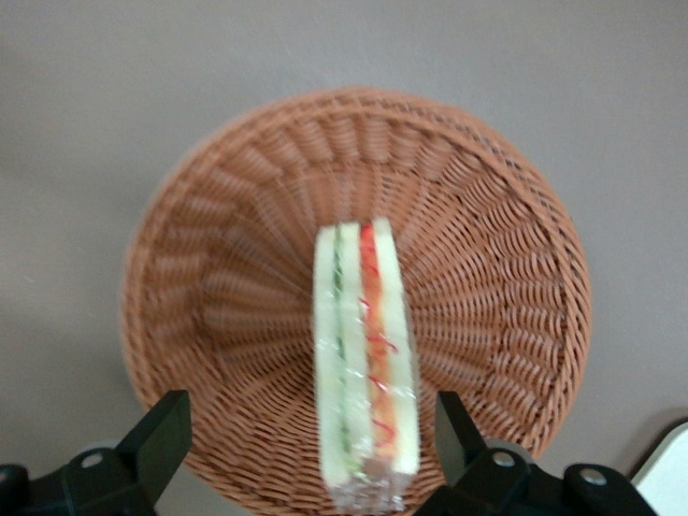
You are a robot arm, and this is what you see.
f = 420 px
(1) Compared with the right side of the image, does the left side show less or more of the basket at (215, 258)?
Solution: More.
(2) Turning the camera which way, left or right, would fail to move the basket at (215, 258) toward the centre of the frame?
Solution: Right.
